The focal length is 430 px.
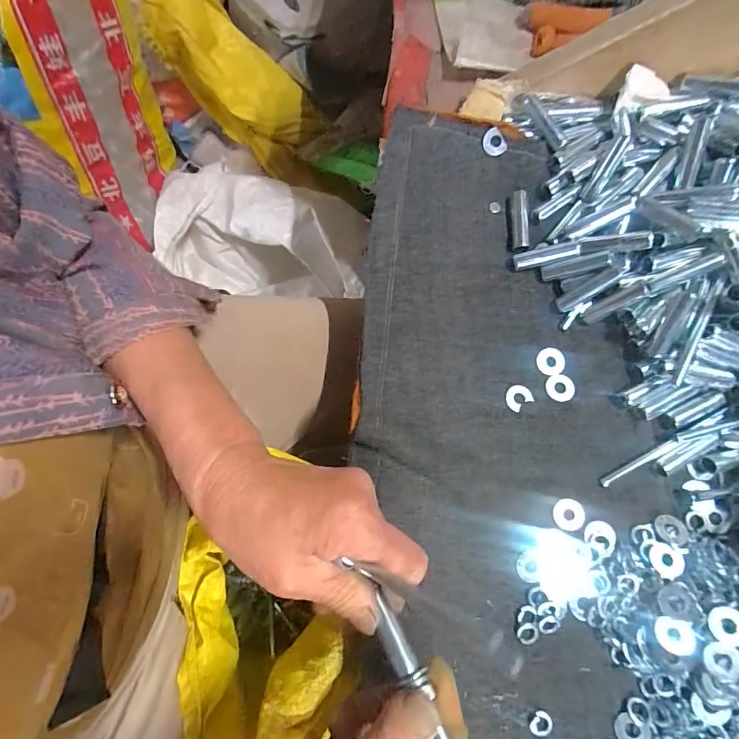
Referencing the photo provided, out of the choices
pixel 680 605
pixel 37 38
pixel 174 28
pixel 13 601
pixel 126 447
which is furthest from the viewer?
pixel 174 28

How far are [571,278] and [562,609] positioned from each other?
216 mm

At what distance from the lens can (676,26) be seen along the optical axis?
0.891 ft

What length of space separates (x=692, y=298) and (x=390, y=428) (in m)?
0.206

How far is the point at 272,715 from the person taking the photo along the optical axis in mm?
317

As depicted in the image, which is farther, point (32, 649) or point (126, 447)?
point (126, 447)

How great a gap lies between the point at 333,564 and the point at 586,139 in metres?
0.341

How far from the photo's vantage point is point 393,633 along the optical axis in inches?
8.52

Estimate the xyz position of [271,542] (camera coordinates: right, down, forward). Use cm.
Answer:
(-4.6, 8.2, 20.2)

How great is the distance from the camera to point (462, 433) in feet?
0.927

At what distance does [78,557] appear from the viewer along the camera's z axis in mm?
221

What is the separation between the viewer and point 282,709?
318mm

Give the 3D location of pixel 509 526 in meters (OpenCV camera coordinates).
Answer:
(0.090, 0.100, 0.274)

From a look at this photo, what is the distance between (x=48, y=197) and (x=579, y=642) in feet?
1.296

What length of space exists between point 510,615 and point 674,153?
0.327 metres

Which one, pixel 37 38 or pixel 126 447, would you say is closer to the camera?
pixel 126 447

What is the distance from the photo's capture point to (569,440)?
0.940ft

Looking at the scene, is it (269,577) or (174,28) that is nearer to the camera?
(269,577)

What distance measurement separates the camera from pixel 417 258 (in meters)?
0.304

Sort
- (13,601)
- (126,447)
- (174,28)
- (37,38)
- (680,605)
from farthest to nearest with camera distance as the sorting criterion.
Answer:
(174,28) > (37,38) > (126,447) > (680,605) > (13,601)

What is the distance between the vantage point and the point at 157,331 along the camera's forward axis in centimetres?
25.6

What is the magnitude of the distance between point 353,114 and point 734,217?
71.2 centimetres

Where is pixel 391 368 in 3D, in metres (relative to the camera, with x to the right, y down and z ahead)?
(0.015, -0.001, 0.285)
